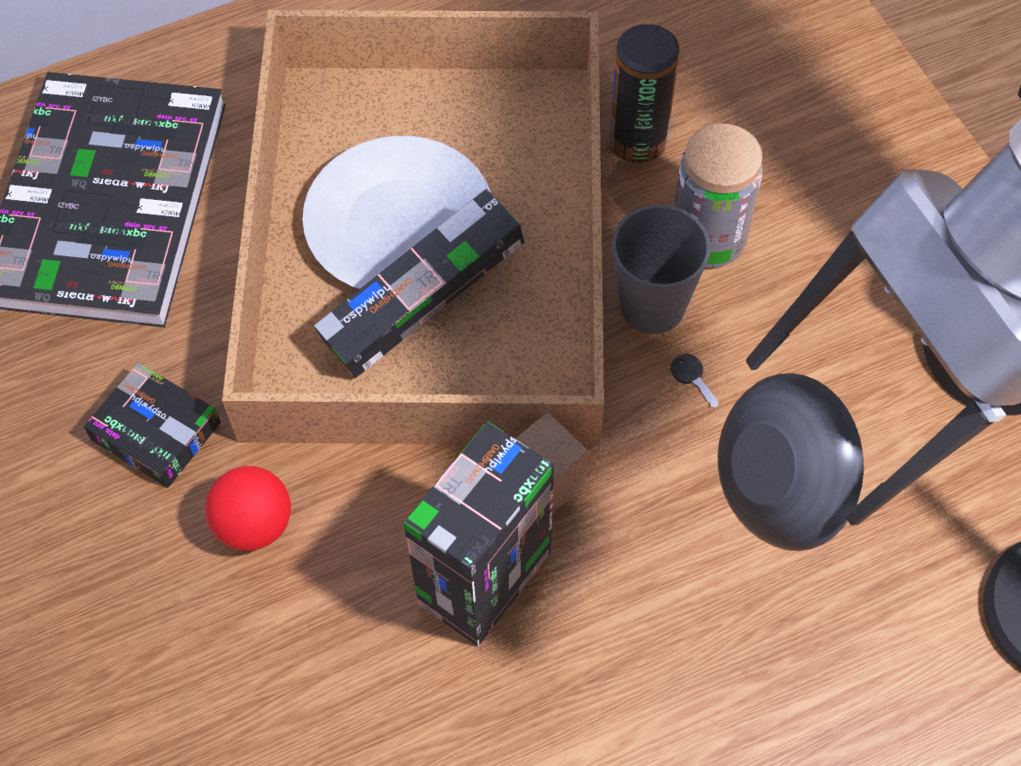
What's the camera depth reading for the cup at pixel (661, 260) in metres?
1.31m
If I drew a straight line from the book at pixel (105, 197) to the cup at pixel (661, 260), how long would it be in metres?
0.49m
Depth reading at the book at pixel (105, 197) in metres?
1.36m
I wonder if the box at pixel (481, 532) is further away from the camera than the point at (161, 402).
no
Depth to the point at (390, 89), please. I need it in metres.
1.44m
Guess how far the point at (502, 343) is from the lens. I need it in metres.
1.31m
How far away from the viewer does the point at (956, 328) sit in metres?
0.75m
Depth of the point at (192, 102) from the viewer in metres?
1.41m
